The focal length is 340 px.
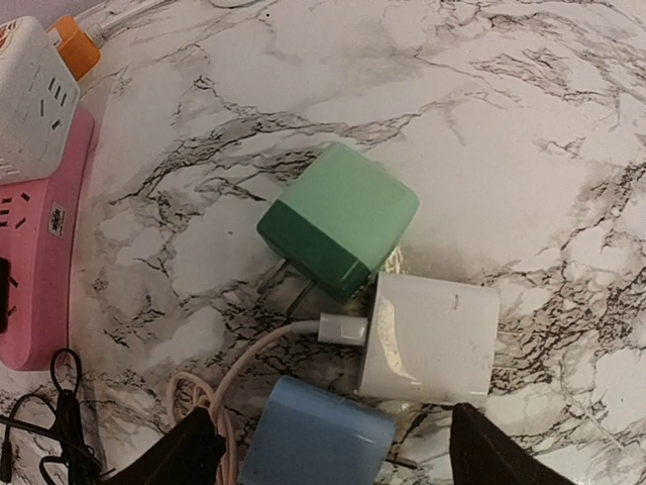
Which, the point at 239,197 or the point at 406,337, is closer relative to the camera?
the point at 406,337

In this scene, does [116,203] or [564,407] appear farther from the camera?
[116,203]

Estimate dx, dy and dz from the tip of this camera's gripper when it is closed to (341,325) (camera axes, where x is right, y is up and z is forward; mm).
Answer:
(3, 28, 19)

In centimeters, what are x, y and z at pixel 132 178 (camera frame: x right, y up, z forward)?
(-10.1, 3.6, 15.2)

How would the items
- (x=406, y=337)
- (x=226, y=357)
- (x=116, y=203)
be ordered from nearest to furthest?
(x=406, y=337) → (x=226, y=357) → (x=116, y=203)

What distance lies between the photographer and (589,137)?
14.3 centimetres

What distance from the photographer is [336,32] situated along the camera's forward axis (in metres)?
0.166

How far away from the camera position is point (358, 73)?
0.158 m

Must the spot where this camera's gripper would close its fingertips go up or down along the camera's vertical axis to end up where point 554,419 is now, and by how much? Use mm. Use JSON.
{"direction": "down", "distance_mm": 21}

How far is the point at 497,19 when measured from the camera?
0.542ft

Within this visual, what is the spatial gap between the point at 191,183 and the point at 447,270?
0.393ft

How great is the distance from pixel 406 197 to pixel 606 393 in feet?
0.436

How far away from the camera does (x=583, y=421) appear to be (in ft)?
0.365

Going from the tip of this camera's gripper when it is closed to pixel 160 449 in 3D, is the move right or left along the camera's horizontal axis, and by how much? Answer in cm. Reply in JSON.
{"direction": "left", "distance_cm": 4.2}

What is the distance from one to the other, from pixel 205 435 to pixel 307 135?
0.418 ft

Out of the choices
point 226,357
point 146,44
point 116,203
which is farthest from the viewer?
point 146,44

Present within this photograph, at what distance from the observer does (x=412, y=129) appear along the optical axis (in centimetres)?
14.8

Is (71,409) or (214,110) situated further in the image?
(214,110)

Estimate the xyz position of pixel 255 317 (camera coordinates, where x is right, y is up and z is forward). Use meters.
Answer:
(-0.029, -0.027, 0.132)

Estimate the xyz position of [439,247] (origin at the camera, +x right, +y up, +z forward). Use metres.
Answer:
(0.045, 0.001, 0.134)

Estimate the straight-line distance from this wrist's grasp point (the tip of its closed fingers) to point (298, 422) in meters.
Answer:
0.011

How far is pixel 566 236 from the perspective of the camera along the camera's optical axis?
0.432 ft

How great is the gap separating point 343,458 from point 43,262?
151mm

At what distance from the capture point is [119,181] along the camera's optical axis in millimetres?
153

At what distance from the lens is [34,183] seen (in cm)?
12.1

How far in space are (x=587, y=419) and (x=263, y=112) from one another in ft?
0.696

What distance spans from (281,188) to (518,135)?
0.387 feet
